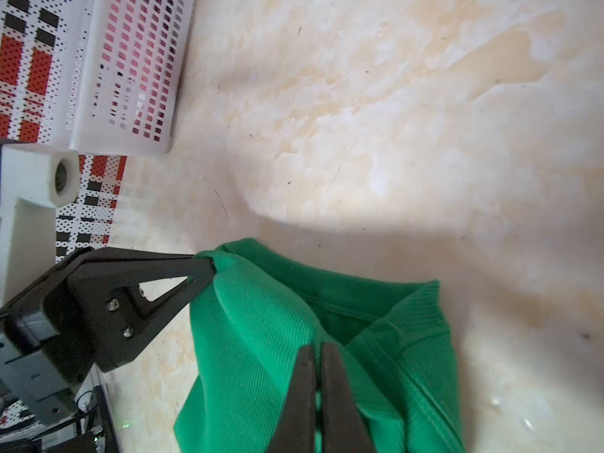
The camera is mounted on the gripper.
**Question:** Now find how far point x=184, y=399 is from point x=34, y=211. (Unit: millimeters) A rough figure will do.
**Answer:** ~227mm

**Question:** Is the camera closer to point x=397, y=178 than to point x=539, y=97? Reply YES or NO.
**Answer:** NO

**Question:** Work out how far point x=34, y=211 is from the camera's viewpoint. (Unit: millimeters) A rough figure will do.
**Answer:** ~156mm

**Question:** how far is point x=38, y=159 from point x=122, y=415 in real life
(Unit: millimeters) A rough figure will do.
**Answer:** ~407mm

**Question:** Could you estimate how far point x=432, y=389 is from the camera? (Unit: millimeters) A rough figure will do.
**Answer:** ~104mm

**Question:** Does point x=184, y=399 fall at a range of less than 500mm from the camera? Reply YES or NO.
**Answer:** YES

